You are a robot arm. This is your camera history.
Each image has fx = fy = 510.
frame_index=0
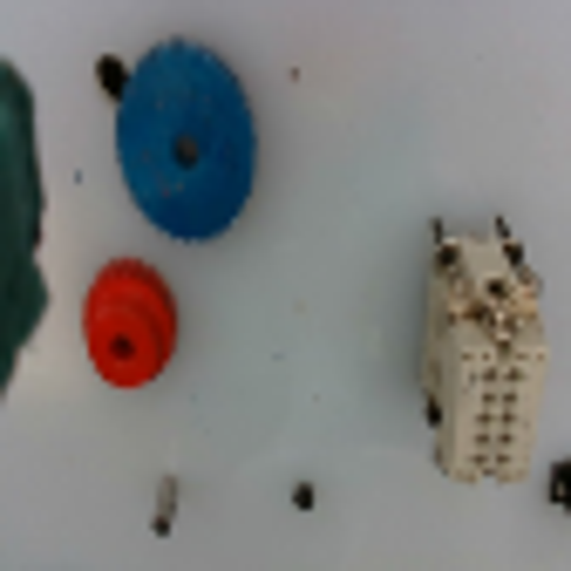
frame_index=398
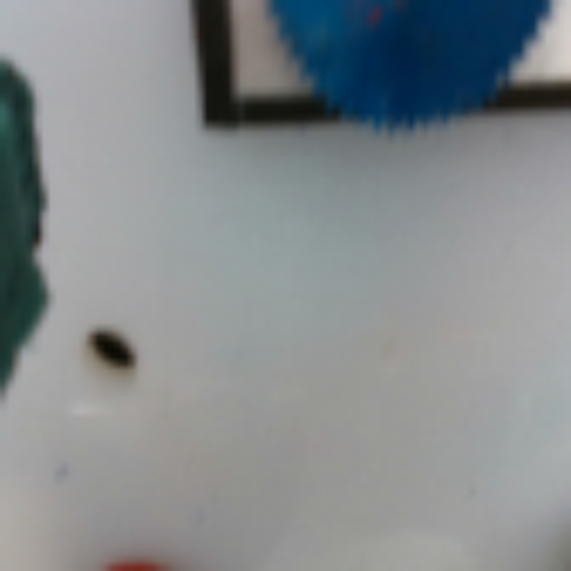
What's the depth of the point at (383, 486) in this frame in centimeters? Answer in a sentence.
In this image, the depth of the point at (383, 486) is roughly 39.8 cm.
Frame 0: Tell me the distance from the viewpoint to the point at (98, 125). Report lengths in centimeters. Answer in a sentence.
The estimated depth of the point at (98, 125) from the camera is 33.2 cm.
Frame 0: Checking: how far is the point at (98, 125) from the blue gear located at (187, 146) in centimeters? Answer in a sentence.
The actual distance between the point at (98, 125) and the blue gear located at (187, 146) is close to 7.7 cm.
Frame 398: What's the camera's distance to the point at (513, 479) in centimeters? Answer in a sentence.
Measured from the camera, the point at (513, 479) is 39.5 cm away.
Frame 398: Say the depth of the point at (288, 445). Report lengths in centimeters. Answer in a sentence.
Seen from the camera, the point at (288, 445) lies at a depth of 39.2 cm.
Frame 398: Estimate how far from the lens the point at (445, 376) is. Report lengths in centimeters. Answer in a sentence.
The camera sees the point at (445, 376) at a depth of 36.8 cm.
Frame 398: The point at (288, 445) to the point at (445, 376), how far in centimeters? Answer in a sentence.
Measured in 3D, the distance from the point at (288, 445) to the point at (445, 376) is 13.3 cm.
